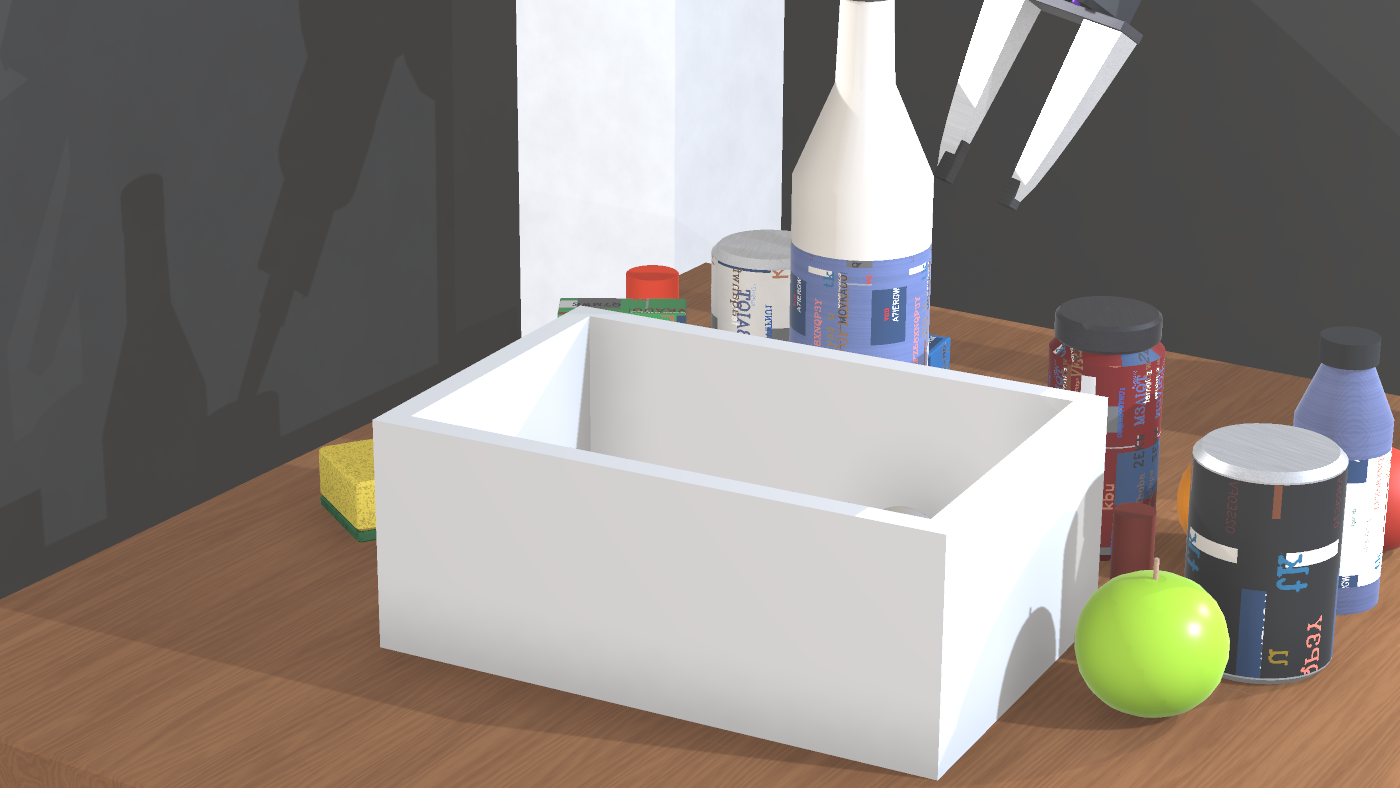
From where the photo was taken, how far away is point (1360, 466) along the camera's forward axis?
59.37 inches

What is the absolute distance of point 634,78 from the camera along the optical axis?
3.279 meters

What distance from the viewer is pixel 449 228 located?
2110mm

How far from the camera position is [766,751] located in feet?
4.552

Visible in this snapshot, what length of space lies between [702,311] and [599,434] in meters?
0.380

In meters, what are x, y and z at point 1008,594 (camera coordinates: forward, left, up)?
(1.405, -0.144, -0.093)

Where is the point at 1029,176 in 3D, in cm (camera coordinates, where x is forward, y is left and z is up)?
(162.8, -17.8, 11.7)

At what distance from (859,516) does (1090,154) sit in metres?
0.764

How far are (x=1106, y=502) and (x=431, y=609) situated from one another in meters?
0.365

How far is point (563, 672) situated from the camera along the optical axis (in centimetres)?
144.3

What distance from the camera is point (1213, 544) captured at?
1443 millimetres

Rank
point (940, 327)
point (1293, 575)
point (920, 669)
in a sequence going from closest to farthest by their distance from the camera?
1. point (920, 669)
2. point (1293, 575)
3. point (940, 327)

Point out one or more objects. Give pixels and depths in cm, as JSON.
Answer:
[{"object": "can", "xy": [1269, 545], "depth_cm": 142.9}]

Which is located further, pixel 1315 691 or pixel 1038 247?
pixel 1038 247

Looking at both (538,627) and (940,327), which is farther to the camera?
(940,327)

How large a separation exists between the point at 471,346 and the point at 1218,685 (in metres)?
0.835

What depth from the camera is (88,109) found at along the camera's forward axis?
5.822 feet

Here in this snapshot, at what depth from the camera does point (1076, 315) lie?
1.571 metres
